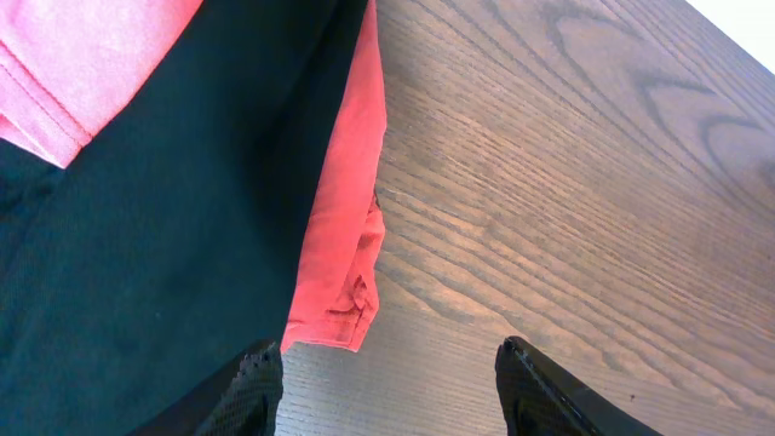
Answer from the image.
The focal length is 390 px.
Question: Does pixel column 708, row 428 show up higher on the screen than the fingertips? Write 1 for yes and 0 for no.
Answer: 0.

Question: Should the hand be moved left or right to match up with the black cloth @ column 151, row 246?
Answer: For the black cloth @ column 151, row 246, it's left.

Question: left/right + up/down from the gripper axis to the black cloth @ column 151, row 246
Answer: It's 0.116 metres left and 0.024 metres down.

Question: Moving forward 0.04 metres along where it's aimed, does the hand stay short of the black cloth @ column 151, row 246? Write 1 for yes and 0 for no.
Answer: 1

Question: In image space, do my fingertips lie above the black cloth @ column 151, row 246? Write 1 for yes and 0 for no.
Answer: 0.

